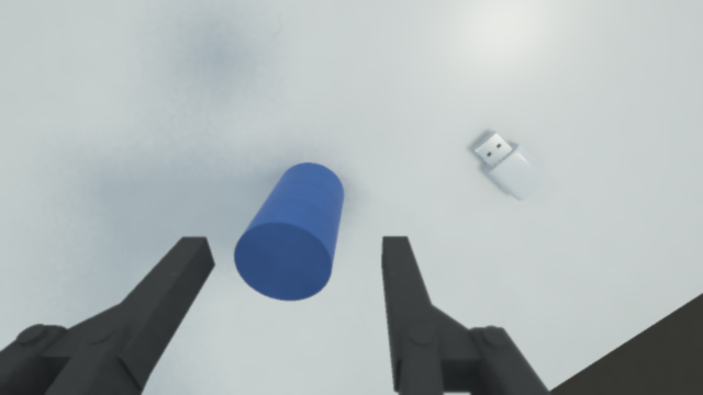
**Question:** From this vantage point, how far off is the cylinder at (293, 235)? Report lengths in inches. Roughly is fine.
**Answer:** 4 inches.

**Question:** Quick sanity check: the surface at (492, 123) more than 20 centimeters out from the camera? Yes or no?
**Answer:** No

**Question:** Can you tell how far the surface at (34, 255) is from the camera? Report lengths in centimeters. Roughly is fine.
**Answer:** It's roughly 19 centimeters from the lens.

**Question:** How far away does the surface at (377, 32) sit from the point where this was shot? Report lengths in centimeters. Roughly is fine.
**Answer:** It's roughly 12 centimeters from the lens.

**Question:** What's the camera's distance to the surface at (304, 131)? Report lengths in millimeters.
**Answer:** Close to 145 millimeters.

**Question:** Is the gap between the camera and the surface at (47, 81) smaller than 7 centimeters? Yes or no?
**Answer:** No

